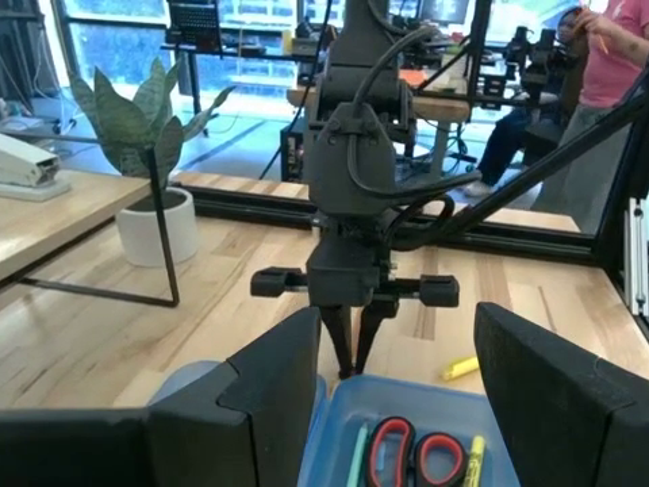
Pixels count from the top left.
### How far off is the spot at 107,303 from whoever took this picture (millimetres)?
504 mm

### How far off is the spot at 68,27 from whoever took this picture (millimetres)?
4333 mm

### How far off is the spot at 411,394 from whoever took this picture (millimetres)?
348 mm

